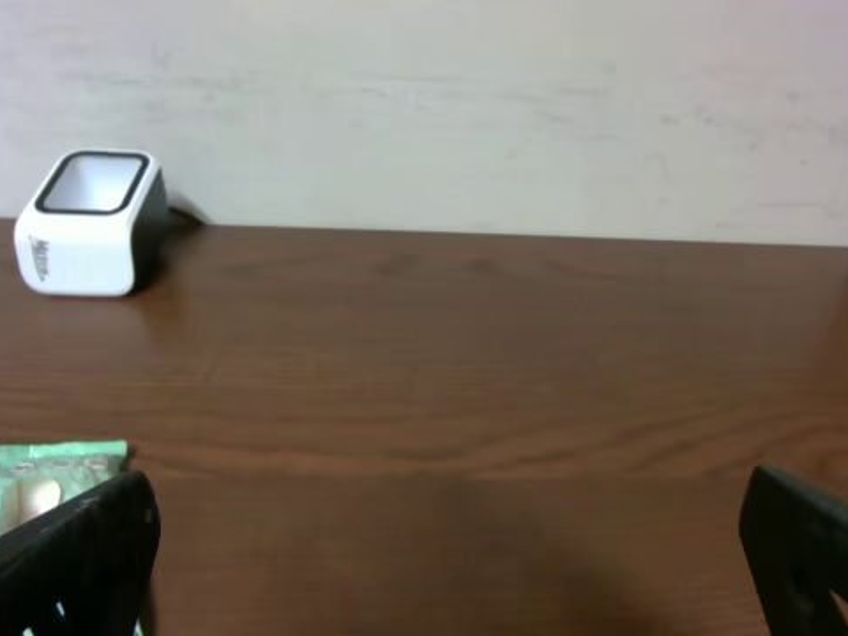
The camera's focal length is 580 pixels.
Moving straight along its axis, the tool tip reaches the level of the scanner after 34 centimeters.
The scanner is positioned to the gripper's left.
